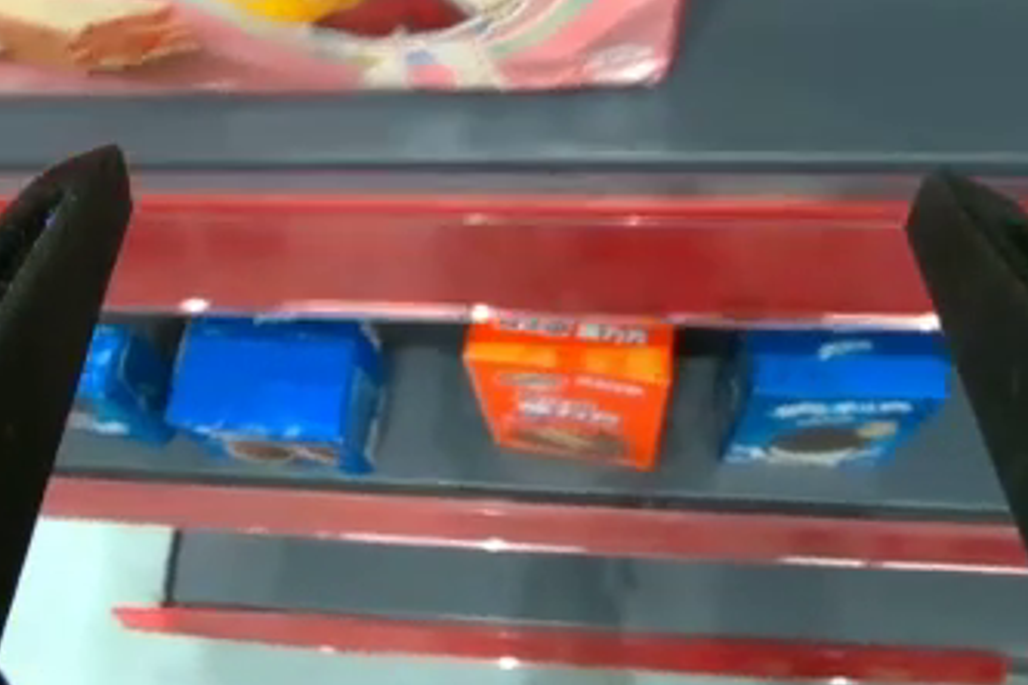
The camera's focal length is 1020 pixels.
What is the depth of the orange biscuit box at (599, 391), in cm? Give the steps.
Real size ≈ 10.2 cm
Edges: (474, 384), (668, 396)
Size in the image = √((668 − 474)² + (396 − 384)²) = 194 px
Depth = focal length × real size ÷ size in the image = 1020 × 10.2 ÷ 194 = 53.6 cm
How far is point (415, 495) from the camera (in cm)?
66.8
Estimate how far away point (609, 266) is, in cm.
27.1
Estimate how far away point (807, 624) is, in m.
0.98
